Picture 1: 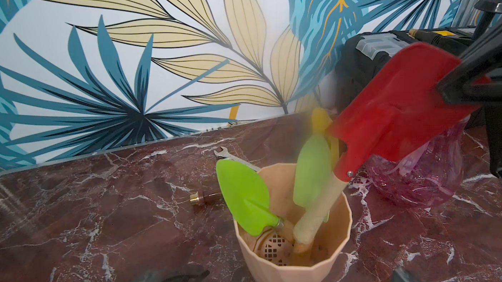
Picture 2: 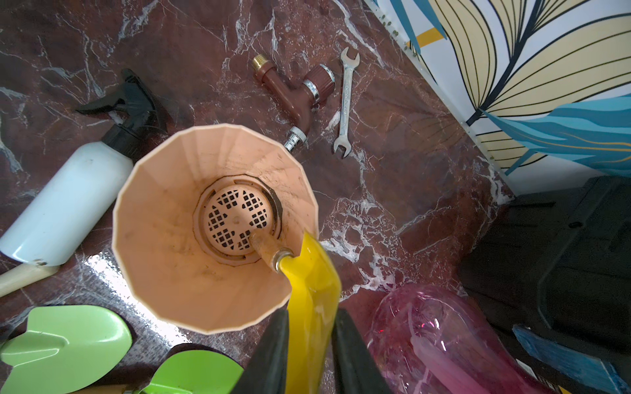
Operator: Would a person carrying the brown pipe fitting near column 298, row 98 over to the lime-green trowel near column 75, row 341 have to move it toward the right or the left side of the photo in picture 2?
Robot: left
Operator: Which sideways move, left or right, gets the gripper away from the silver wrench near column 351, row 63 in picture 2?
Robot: left
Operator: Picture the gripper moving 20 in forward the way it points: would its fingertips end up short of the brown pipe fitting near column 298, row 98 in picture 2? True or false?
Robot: False.
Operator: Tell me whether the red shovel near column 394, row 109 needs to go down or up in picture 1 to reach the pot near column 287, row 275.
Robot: down
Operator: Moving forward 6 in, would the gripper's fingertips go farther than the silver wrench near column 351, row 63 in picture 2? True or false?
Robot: False.
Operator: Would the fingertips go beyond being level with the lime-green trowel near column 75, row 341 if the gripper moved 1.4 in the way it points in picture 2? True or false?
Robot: False.
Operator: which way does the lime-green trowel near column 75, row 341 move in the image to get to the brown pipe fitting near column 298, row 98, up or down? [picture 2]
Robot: up
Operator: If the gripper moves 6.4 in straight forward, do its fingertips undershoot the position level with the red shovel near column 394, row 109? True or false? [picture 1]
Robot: False.
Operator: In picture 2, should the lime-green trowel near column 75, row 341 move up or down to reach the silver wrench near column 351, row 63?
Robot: up
